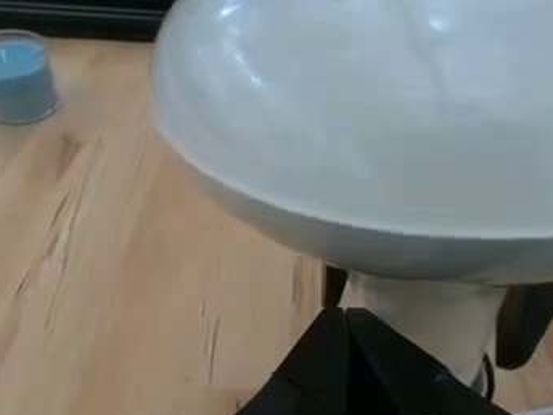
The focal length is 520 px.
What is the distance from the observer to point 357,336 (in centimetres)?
8.6

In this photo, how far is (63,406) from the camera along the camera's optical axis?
212 millimetres

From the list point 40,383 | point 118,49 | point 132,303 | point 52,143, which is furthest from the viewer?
point 118,49

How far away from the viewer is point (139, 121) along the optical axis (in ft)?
1.220

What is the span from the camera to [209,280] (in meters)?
0.264

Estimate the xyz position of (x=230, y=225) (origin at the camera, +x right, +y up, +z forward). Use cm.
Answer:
(-2.5, -1.1, 29.4)

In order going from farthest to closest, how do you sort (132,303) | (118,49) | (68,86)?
(118,49)
(68,86)
(132,303)

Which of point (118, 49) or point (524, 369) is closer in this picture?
point (524, 369)

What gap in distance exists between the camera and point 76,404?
0.697 feet

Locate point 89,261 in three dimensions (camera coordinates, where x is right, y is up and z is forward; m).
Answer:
(-0.096, -0.028, 0.272)

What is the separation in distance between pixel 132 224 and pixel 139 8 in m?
0.262

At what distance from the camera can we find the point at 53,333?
23.8 cm

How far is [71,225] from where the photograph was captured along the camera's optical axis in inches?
11.49

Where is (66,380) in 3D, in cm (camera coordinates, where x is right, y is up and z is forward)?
(-8.9, -7.4, 22.1)

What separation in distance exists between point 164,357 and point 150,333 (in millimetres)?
15

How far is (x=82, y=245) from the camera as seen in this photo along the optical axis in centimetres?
28.1

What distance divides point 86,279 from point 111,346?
0.045 meters

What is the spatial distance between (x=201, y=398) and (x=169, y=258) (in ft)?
0.275

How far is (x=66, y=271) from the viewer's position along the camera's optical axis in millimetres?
267

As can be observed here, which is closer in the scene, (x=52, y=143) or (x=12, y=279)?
(x=12, y=279)

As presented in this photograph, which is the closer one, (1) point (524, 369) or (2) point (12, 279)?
(1) point (524, 369)

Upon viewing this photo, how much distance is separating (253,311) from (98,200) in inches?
4.78

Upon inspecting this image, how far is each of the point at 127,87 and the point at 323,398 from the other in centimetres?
37.8
